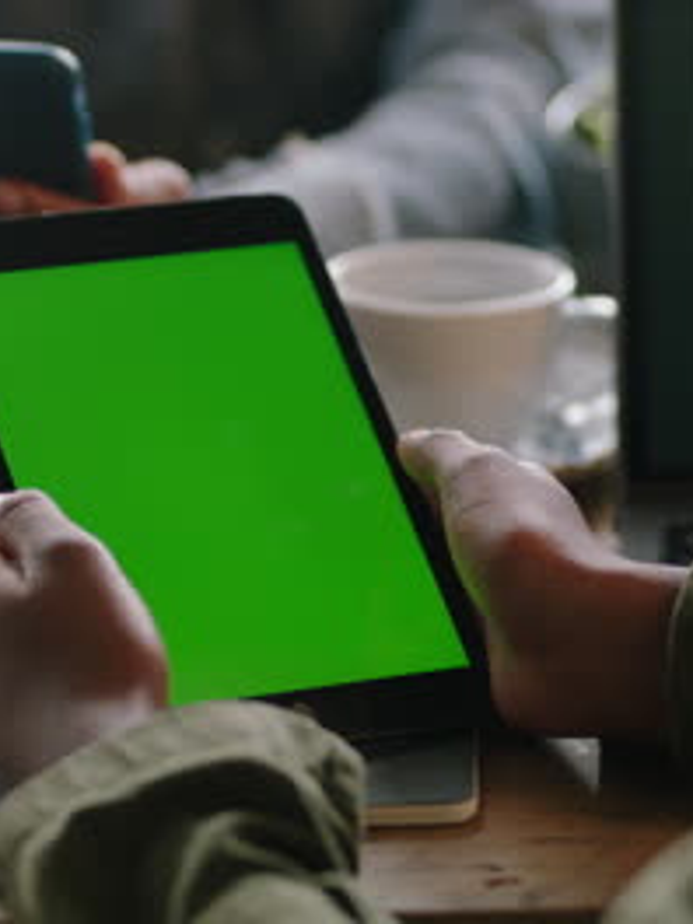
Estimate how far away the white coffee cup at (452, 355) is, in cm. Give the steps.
Endpoints: (333, 282), (575, 282)
Real span ≈ 8.8 cm
Span in the image = 575 − 333 = 242 px
Focal length ≈ 4080 px
Distance from the camera = focal length × real span ÷ span in the image = 4080 × 8.8 ÷ 242 = 148.4 cm
